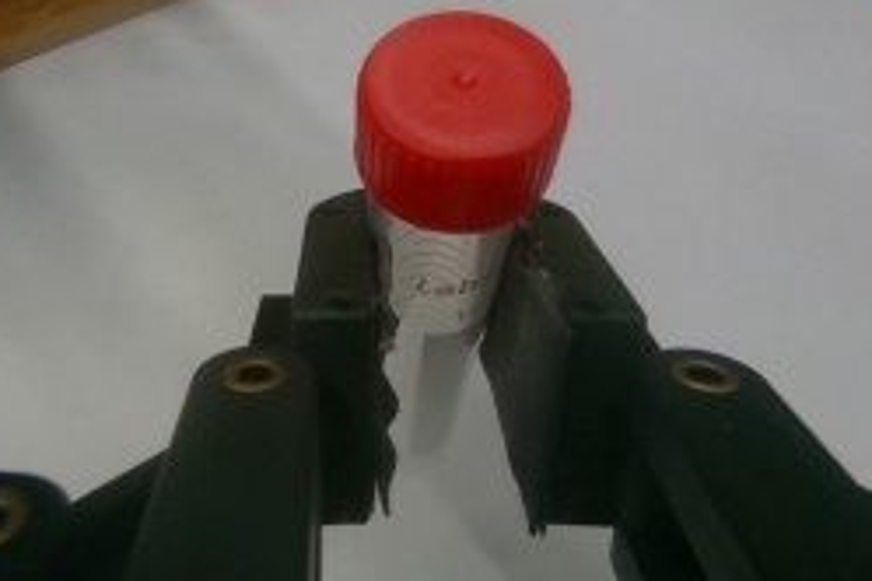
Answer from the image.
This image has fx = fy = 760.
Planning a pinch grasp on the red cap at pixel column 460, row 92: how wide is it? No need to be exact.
20 mm.
